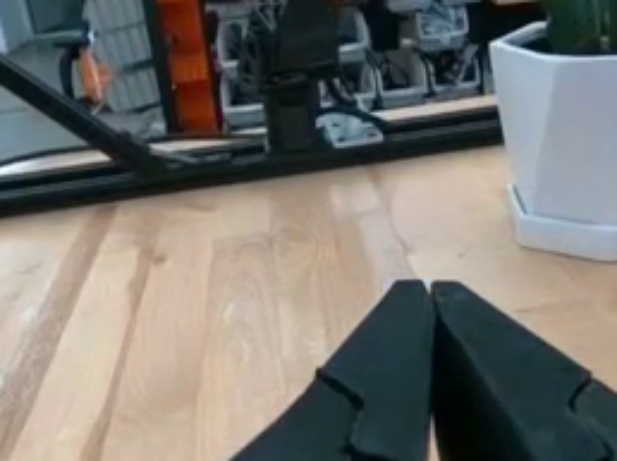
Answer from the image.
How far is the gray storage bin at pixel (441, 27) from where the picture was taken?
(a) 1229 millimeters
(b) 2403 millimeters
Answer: (b)
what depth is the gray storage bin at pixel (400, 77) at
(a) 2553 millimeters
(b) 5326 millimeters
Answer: (a)
